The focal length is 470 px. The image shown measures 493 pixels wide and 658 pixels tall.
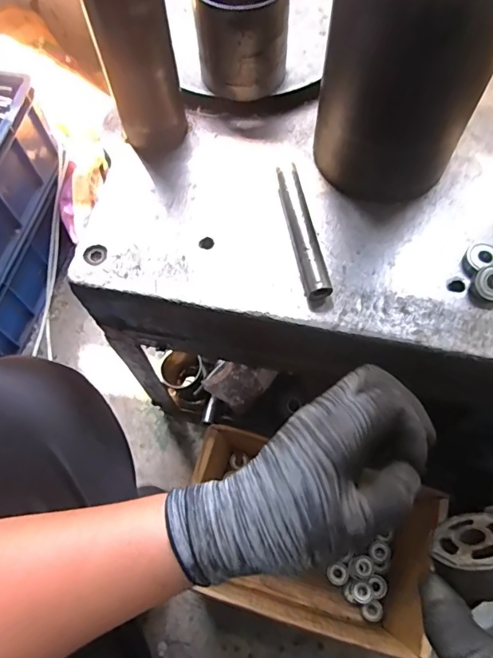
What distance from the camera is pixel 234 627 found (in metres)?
0.674

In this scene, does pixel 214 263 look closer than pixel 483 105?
Yes

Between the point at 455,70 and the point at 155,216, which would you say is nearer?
the point at 455,70

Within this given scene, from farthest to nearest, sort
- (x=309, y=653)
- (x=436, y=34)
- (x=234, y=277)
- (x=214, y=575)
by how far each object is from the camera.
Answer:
1. (x=309, y=653)
2. (x=234, y=277)
3. (x=436, y=34)
4. (x=214, y=575)

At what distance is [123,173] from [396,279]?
0.917 feet

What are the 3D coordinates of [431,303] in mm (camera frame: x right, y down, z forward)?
(158, -21, 398)

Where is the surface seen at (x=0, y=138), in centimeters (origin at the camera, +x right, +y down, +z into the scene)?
(-36.1, -27.8, 69.6)

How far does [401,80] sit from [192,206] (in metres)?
0.205

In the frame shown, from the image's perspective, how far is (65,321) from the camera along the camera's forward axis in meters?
0.883

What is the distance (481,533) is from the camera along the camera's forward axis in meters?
0.272

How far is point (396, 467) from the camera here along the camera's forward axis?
0.267m

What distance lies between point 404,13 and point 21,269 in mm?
718

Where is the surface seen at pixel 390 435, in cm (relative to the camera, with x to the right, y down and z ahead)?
(8.4, 6.2, 26.8)

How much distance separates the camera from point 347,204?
44.1 centimetres

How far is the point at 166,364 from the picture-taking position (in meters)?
0.774

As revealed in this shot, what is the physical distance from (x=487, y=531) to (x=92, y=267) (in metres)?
0.365

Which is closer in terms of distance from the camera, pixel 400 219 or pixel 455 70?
pixel 455 70

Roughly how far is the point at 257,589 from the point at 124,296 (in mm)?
478

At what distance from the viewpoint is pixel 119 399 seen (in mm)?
823

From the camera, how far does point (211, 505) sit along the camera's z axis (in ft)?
0.876

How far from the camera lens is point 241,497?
267mm

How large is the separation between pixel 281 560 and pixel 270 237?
27.9 centimetres

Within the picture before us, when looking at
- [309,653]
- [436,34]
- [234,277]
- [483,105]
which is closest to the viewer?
[436,34]
